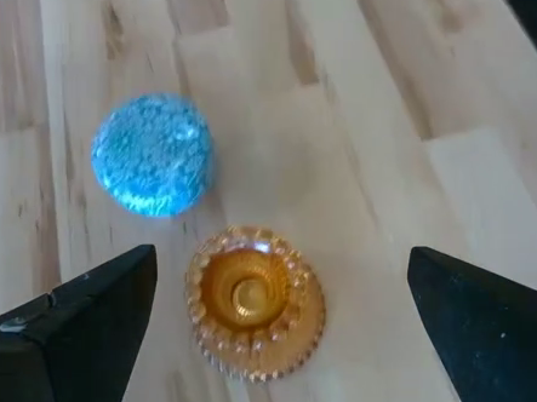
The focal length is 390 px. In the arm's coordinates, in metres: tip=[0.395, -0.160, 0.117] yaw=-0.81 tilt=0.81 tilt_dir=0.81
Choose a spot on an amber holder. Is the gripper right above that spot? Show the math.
Amber holder: pixel (255, 297)
Going straight down, the gripper lands at: (280, 323)
Error right in the image ≈ -0.012 m
Error up in the image ≈ 0.013 m
Image right, in the arm's axes = (cos(yaw), sin(yaw)) = (cos(-0.81), sin(-0.81)) = (0.689, -0.724)
Image up, in the arm's axes = (-sin(yaw), cos(yaw)) = (0.724, 0.689)
Move = error right × image right + error up × image up = -0.012 × (0.689, -0.724) + 0.013 × (0.724, 0.689) = (0.001, 0.018) m
New position = tip + move = (0.395, -0.160) + (0.001, 0.018) = (0.396, -0.142) m
Length of the move = √(0.001² + 0.018²) = 0.018 m
Lined up (within 0.02 m)? 0.018 < 0.02, so yes
